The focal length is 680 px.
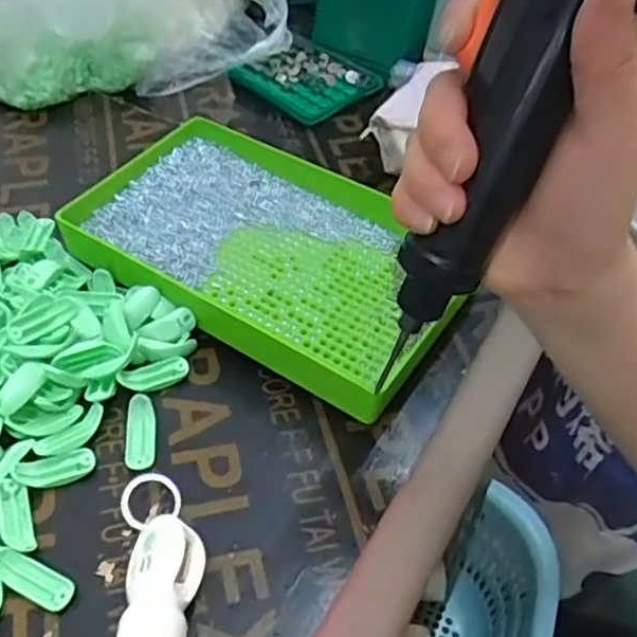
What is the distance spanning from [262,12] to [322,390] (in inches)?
15.86

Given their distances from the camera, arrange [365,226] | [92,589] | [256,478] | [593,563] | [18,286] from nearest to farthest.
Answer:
[92,589]
[256,478]
[18,286]
[365,226]
[593,563]

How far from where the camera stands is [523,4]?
9.19 inches

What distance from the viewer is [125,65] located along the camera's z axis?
1.908 ft

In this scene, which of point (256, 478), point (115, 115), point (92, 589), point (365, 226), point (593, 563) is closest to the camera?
point (92, 589)

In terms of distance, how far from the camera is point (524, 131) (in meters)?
0.26

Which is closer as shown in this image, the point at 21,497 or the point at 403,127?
the point at 21,497

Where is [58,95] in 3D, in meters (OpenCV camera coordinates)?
(-0.221, -0.189, 0.572)

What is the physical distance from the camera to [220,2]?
615 millimetres

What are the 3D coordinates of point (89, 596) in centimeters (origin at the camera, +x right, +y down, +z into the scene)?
(-10.9, 13.2, 31.2)

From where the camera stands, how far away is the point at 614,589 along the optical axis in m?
0.86

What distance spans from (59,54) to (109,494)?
1.314 ft

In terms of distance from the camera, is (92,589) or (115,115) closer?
(92,589)

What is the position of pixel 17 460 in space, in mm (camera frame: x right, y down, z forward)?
(-157, 74, 342)

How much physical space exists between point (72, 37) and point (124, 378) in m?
0.33

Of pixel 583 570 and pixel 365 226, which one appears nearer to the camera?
pixel 365 226

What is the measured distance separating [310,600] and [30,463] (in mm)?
160

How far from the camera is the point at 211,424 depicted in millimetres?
379

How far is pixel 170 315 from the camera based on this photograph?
1.328 ft

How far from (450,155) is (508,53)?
38 millimetres

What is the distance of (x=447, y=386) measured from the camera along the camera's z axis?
0.41 meters

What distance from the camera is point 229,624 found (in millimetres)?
308

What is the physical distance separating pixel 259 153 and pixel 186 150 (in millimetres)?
55
